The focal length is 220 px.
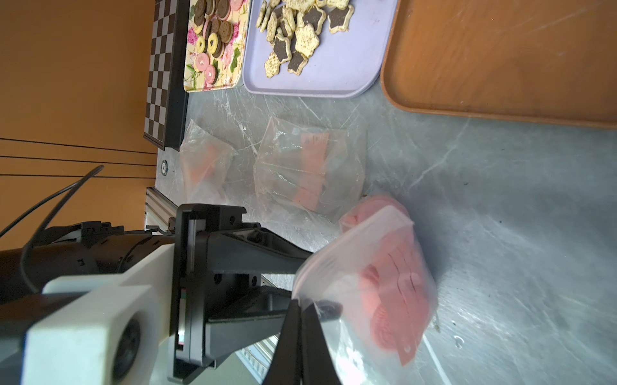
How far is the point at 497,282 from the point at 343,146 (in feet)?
0.546

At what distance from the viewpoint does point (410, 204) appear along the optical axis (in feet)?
0.643

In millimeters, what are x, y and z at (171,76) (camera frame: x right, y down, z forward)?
(-276, -220, 456)

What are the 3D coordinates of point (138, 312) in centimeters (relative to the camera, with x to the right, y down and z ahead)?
(-5.8, 4.2, 7.7)

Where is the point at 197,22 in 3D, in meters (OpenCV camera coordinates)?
(-0.189, -0.280, 0.391)

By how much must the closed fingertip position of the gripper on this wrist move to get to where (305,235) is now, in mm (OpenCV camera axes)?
(4, 5, 179)

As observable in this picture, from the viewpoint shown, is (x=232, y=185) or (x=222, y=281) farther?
(x=232, y=185)

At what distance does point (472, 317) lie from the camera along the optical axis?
168mm

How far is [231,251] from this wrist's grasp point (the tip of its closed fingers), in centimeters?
5.8

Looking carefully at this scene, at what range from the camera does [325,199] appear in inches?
10.01

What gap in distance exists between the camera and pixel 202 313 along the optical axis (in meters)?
0.127

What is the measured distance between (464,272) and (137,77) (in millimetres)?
797

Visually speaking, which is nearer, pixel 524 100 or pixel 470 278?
pixel 524 100

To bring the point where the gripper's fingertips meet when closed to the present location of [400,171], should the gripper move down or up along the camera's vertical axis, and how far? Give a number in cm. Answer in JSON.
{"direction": "up", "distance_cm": 6.5}

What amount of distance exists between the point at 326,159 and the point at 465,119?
5.14 inches

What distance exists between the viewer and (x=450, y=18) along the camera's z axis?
173 mm

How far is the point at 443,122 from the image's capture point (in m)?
0.180

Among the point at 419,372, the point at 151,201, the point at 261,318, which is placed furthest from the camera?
the point at 151,201

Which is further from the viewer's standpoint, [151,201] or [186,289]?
[151,201]

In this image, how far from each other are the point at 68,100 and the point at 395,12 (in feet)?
2.336

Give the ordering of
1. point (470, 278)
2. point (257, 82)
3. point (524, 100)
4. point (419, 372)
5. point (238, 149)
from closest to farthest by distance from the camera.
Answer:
point (524, 100)
point (470, 278)
point (419, 372)
point (257, 82)
point (238, 149)

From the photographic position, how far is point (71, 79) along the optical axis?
19.96 inches

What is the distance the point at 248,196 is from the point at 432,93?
0.271m

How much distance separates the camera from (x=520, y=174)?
0.495ft

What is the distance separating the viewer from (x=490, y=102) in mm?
158

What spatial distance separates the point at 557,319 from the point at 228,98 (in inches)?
17.55

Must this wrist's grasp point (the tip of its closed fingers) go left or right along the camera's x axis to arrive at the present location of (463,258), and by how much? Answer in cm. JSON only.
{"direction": "right", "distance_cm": 12.8}
